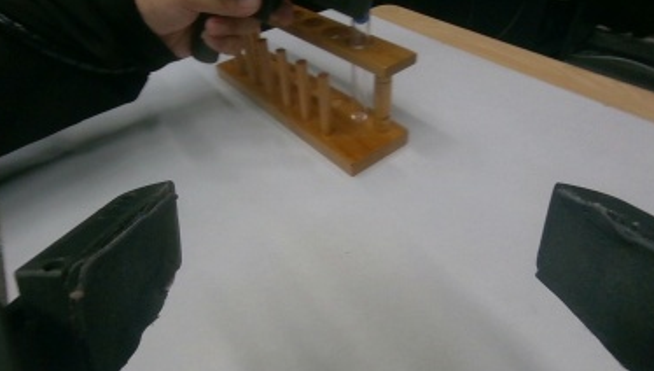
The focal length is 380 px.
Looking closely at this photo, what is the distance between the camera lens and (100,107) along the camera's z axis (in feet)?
1.063

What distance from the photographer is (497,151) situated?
32.9 cm

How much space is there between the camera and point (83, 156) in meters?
0.350

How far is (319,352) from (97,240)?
17.4 cm

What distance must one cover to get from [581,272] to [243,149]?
0.988 ft

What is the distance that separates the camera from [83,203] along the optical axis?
306 millimetres

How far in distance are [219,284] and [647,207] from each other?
1.005 feet

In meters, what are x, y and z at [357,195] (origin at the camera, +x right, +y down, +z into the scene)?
(0.024, 0.007, 0.299)

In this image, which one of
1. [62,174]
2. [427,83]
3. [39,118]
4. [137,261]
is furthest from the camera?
[427,83]

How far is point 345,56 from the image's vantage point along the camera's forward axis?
0.298 metres

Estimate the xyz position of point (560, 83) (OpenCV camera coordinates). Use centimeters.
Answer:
(27.0, -11.9, 44.1)

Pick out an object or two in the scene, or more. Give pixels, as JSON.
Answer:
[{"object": "wooden rack", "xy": [334, 105]}, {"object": "clear tube", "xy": [355, 86]}]

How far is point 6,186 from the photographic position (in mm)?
326

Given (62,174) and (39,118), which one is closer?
(39,118)

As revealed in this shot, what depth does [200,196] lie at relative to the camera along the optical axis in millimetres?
305

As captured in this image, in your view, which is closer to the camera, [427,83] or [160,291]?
[160,291]

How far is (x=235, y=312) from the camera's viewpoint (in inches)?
9.14

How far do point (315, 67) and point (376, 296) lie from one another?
0.304 metres
